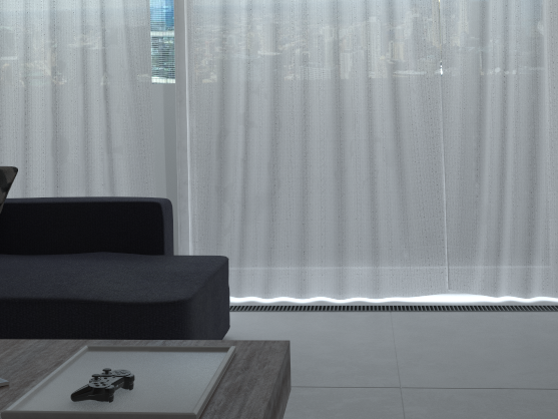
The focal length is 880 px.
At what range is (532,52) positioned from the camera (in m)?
3.73

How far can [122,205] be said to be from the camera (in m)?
3.39

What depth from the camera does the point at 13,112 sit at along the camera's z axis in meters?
4.08

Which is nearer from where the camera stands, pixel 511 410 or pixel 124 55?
pixel 511 410

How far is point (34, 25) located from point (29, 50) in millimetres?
121

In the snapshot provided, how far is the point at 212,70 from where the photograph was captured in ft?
12.9

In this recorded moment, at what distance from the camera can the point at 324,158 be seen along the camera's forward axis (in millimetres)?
3929

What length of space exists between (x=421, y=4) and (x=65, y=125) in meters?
1.70

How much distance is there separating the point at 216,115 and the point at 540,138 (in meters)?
1.40

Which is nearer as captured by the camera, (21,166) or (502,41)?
(502,41)

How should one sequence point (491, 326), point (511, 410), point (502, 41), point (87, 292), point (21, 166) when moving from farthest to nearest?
1. point (21, 166)
2. point (502, 41)
3. point (491, 326)
4. point (87, 292)
5. point (511, 410)

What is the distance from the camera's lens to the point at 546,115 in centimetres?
380

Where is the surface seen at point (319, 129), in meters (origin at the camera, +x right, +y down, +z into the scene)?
(0.18, -0.35, 3.92)

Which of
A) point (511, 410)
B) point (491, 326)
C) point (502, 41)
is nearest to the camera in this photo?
point (511, 410)

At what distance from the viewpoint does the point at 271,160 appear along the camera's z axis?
3.89 m

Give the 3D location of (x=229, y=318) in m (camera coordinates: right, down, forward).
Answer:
(-0.18, 0.40, 3.33)

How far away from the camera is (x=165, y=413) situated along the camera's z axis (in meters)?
1.37

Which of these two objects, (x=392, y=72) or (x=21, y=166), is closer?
(x=392, y=72)

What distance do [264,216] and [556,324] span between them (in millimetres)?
1292

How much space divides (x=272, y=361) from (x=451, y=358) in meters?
1.43

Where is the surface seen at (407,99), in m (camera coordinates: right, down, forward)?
(0.56, -0.48, 3.86)

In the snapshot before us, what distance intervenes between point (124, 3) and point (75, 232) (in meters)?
1.15

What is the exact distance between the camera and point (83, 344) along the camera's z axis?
6.06ft
